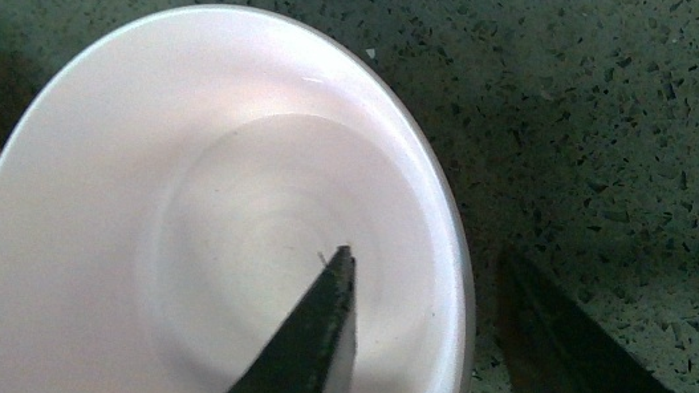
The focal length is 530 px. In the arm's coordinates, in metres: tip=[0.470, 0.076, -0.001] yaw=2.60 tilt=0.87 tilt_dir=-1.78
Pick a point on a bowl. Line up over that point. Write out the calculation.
Bowl: pixel (157, 217)
Where the gripper would land: (457, 267)
Offset right in the picture ~ -0.085 m
Offset up in the picture ~ 0.014 m
Picture right, in the arm's axes = (cos(yaw), sin(yaw)) = (cos(2.60), sin(2.60)) = (-0.857, 0.516)
Picture up, in the arm's axes = (-sin(yaw), cos(yaw)) = (-0.516, -0.857)
Move = offset right * picture right + offset up * picture up = -0.085 * (-0.857, 0.516) + 0.014 * (-0.516, -0.857) = (0.066, -0.056) m
Goal = tip + move = (0.470, 0.076) + (0.066, -0.056) = (0.536, 0.020) m
Distance to move = sqrt(0.066**2 + (-0.056)**2) = 0.087 m
Lined up to begin with (within 0.02 m)? 0.087 >= 0.02, so no
